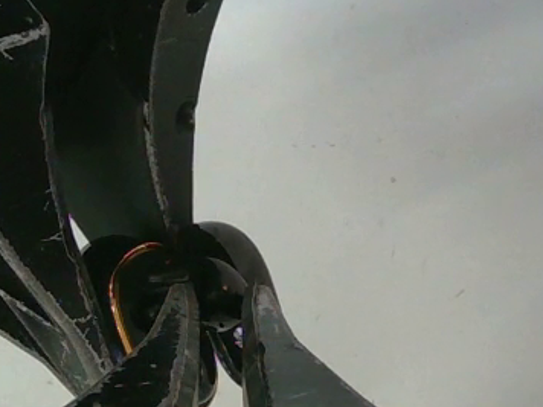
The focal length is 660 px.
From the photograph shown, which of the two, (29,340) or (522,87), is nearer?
(29,340)

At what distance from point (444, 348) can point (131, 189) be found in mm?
404

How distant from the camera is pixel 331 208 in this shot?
1.645 feet

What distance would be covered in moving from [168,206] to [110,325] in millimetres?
33

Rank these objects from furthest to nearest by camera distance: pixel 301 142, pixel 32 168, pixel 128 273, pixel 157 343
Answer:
pixel 301 142 > pixel 128 273 > pixel 32 168 > pixel 157 343

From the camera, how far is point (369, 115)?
529 mm

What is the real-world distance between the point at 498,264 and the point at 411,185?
0.100 meters

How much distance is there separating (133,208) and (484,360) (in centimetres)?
42.9

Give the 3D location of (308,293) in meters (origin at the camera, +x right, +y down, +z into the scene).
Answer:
(0.026, 0.066, 0.482)

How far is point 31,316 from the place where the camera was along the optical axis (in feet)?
0.536

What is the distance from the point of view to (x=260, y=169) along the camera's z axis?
1.592 ft

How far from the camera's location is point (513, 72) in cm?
59.4

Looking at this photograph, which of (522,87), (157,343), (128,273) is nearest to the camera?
(157,343)

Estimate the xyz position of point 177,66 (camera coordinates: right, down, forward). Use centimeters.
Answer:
(-2.2, -3.1, 14.9)

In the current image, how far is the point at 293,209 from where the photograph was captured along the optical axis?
489mm

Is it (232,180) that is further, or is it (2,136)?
(232,180)

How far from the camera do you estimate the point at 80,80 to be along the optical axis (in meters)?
0.161

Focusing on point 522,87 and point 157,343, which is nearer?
point 157,343

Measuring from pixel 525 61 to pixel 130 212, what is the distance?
518 mm

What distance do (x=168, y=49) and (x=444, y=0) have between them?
490mm

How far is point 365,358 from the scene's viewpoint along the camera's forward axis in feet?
1.606

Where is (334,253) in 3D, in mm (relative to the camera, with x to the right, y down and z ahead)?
(46, 38, 495)

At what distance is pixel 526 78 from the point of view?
0.599 metres
